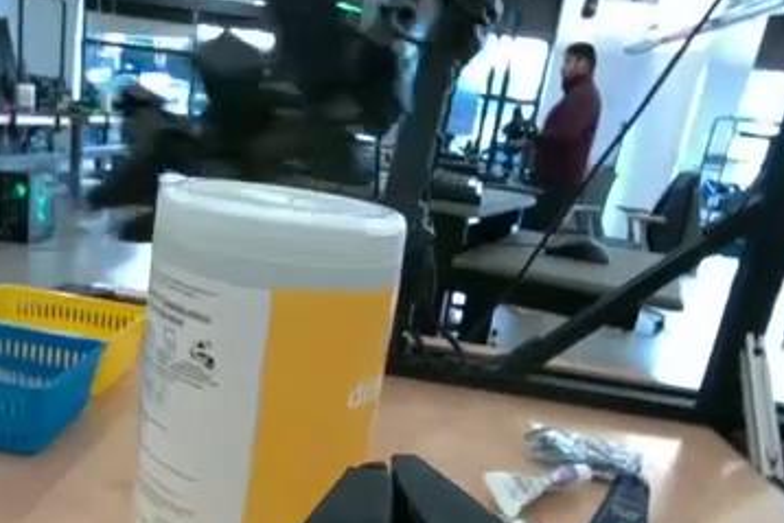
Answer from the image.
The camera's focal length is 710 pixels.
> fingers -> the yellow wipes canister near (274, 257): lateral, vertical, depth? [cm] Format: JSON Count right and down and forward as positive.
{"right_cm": -2.6, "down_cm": -0.1, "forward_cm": 16.1}
